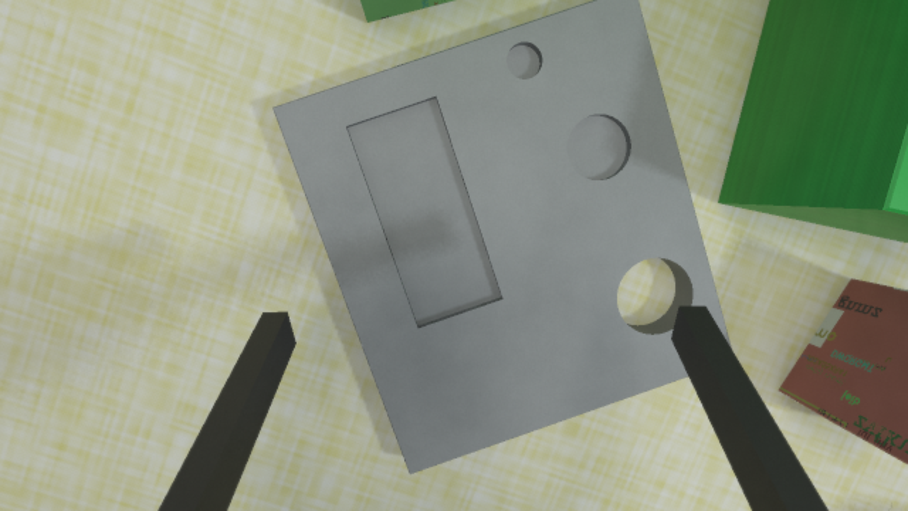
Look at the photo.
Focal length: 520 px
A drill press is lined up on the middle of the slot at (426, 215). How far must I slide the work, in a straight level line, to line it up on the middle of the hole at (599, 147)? 7 cm.
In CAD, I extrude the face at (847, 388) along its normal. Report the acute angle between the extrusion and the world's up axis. 90°.
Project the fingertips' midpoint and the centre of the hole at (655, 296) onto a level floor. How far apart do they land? 7 cm.
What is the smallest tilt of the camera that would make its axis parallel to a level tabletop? 82°.
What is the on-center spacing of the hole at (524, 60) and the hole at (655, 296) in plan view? 10 cm.
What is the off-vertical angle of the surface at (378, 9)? 0°.
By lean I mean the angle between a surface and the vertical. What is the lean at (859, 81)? 0°.
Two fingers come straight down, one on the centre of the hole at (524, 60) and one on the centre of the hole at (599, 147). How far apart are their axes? 4 cm.
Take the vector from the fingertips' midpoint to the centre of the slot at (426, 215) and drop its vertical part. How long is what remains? 3 cm.
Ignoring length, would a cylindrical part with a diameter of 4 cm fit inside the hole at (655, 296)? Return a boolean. False
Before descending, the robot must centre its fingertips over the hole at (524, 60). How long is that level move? 8 cm.
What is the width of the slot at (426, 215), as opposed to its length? 3 cm.
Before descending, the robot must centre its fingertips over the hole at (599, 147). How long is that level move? 7 cm.
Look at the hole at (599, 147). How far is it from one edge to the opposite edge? 2 cm.
